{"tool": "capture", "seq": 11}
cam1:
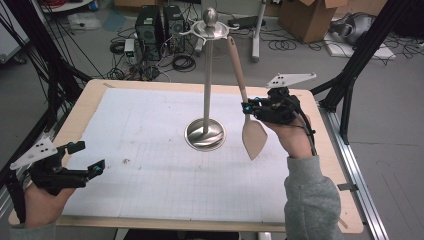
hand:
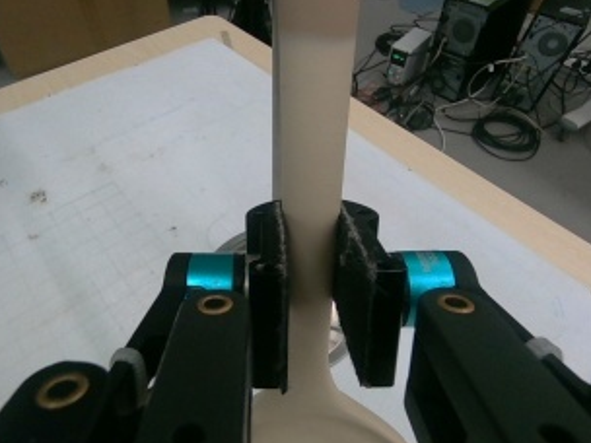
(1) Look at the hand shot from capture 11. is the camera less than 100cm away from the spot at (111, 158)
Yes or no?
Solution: yes
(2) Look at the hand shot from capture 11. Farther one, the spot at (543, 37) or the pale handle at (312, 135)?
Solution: the spot at (543, 37)
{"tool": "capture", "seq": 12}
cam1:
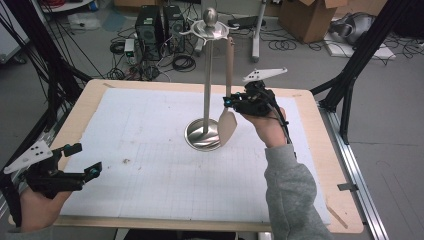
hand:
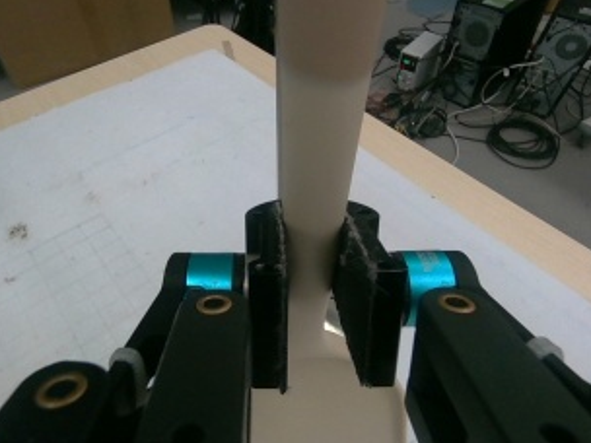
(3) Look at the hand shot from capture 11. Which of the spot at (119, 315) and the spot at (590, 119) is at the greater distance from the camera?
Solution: the spot at (590, 119)
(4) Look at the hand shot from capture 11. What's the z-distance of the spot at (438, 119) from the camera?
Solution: 161.1cm
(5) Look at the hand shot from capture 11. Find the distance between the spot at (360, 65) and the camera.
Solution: 187.7cm
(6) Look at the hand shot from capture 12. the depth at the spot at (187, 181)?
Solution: 43.1cm
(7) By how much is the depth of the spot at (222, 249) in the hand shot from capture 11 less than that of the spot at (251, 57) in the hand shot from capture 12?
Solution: 21.4cm
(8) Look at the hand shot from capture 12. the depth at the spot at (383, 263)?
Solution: 7.9cm
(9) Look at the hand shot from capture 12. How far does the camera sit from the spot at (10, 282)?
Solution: 34.5cm
